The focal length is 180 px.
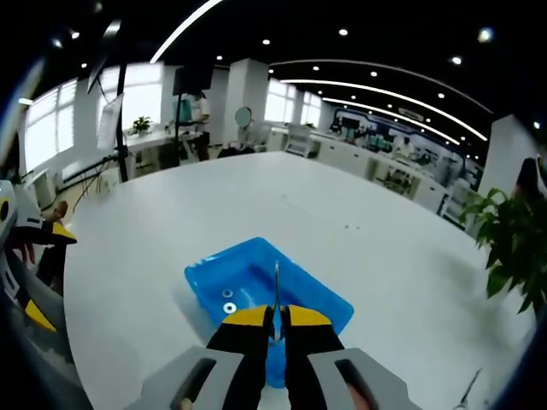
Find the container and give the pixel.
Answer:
(201, 287)

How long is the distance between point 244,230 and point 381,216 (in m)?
0.42

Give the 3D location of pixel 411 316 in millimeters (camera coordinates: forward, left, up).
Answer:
(202, -225, -161)

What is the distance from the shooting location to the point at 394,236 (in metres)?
0.41

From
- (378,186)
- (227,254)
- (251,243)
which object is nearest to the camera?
(227,254)

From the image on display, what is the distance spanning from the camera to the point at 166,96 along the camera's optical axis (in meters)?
2.96

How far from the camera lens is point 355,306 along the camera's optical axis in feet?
0.75

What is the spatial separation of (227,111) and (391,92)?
4.03m

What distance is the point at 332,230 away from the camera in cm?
39.7

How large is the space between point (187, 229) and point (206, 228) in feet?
0.13

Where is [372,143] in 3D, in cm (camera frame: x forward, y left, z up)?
(441.7, -282.5, 219.1)

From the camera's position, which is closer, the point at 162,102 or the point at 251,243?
the point at 251,243

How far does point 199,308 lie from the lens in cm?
19.8

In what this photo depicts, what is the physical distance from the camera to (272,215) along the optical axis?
1.378 ft

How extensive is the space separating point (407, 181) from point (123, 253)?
14.926 ft

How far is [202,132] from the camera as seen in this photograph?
2069 mm

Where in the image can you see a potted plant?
[513, 239]

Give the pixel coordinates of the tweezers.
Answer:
(277, 280)

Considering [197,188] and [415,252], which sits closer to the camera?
[415,252]

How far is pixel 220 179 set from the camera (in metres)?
0.58
